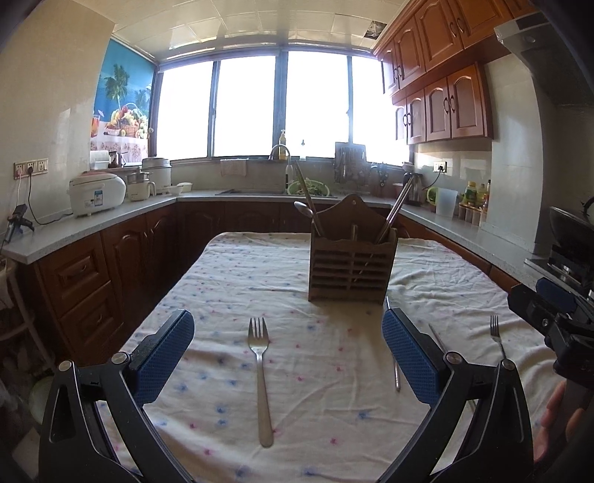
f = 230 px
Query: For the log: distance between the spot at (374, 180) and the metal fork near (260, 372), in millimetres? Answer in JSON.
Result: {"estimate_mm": 1747}
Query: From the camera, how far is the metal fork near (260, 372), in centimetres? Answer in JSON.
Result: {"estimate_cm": 23.4}
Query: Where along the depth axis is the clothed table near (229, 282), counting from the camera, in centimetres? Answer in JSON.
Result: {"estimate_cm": 44.3}
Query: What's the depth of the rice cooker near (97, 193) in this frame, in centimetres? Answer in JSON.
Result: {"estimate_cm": 85.2}
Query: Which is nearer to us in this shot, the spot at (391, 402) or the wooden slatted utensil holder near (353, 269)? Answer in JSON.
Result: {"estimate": "spot at (391, 402)"}
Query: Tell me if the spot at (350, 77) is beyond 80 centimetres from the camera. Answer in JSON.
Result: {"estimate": true}
